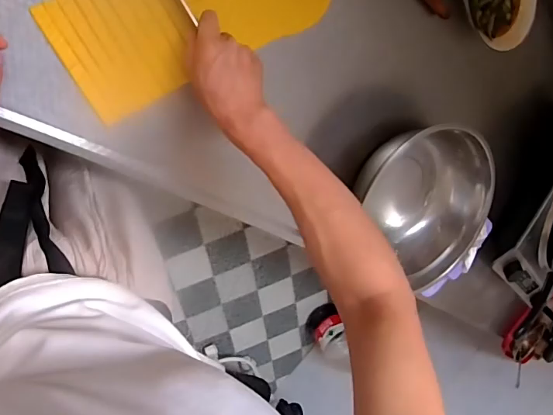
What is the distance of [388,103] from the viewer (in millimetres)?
688

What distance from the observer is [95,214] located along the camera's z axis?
514 mm

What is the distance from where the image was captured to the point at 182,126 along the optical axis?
521mm

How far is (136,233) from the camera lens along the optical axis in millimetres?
525

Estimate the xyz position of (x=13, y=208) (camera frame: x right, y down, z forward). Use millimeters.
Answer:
(-263, -2, 431)

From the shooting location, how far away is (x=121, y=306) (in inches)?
14.61

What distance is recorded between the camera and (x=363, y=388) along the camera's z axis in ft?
1.041

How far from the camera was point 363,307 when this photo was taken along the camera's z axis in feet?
1.226

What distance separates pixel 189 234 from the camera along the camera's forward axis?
1506 mm

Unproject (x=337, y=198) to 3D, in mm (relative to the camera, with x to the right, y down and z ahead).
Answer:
(52, -7, 400)

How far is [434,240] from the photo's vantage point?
759 millimetres

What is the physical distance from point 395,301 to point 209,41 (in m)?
0.286

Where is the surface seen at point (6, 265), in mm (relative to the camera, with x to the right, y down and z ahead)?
(-230, 49, 362)
